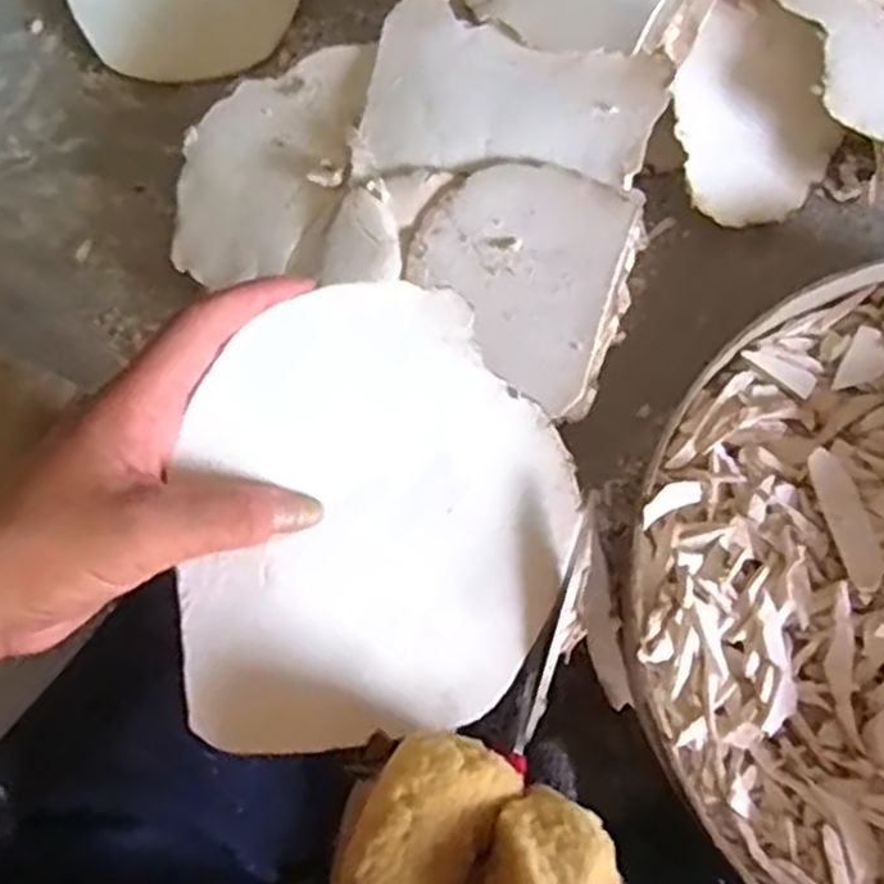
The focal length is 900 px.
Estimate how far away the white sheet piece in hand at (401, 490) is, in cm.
31.9
